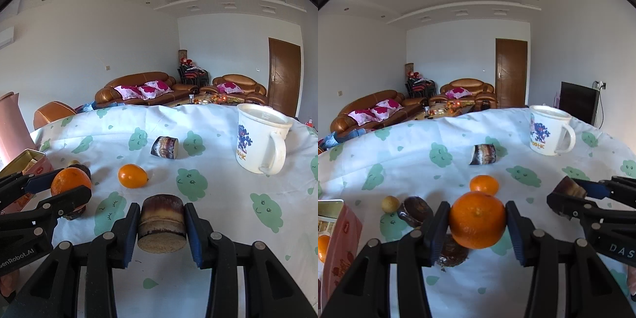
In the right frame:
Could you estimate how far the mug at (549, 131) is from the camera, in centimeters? Around 27.6 centimeters
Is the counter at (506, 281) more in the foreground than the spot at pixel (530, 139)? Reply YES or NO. YES
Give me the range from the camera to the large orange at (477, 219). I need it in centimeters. Around 9.4 centimeters
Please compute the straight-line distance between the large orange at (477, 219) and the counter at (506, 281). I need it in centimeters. Around 8.3 centimeters
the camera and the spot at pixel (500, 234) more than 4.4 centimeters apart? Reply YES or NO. YES
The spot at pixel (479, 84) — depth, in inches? Around 134.8 inches
